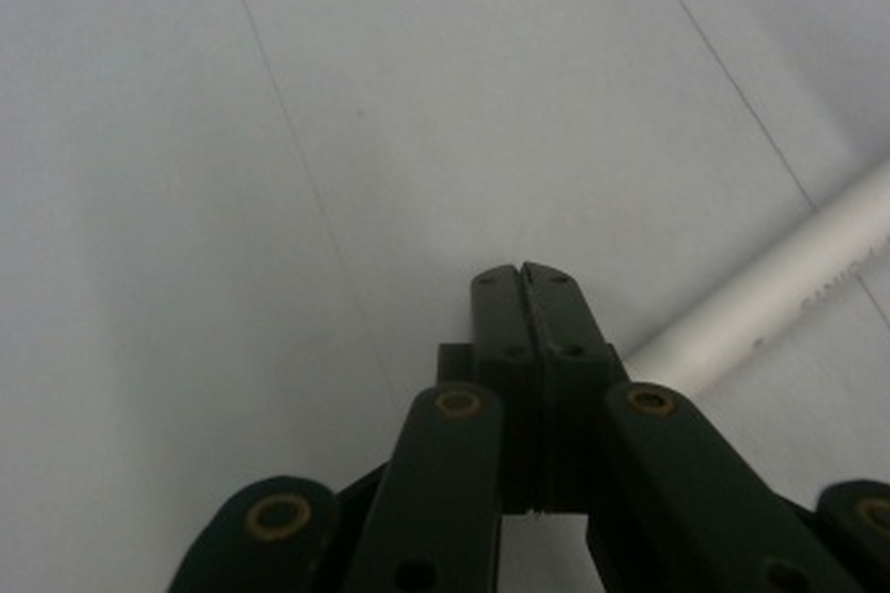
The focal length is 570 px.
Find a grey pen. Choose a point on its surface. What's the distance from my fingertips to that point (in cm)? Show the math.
Where the fingertips would meet: at (512, 313), depth ≈ 11.2 cm
Grey pen: at (826, 269), depth ≈ 10.9 cm
Ahead = object depth - fingertip depth = 10.9 - 11.2 = -0.3 cm
Right of the fingertips ≈ 6.1 cm
Down from the fingertips ≈ -0.9 cm
Distance = √(ahead² + right² + down²) = √((-0.3)² + 6.1² + (-0.9)²) = 6.2 cm
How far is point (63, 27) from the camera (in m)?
0.140
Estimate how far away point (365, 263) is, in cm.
11.9
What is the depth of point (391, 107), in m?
0.126
